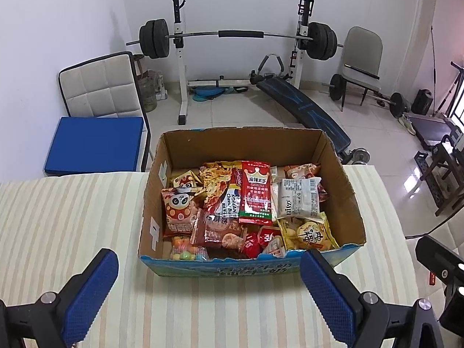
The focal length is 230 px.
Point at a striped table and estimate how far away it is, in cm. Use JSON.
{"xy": [60, 214], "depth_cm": 44.4}
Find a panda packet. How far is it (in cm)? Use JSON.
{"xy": [179, 214], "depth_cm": 36.0}
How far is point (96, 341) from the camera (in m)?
0.281
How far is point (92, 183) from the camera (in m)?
0.496
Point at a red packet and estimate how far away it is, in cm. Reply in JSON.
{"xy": [256, 198], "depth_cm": 38.7}
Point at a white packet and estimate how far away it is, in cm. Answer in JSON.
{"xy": [298, 198], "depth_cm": 36.2}
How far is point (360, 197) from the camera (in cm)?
42.5
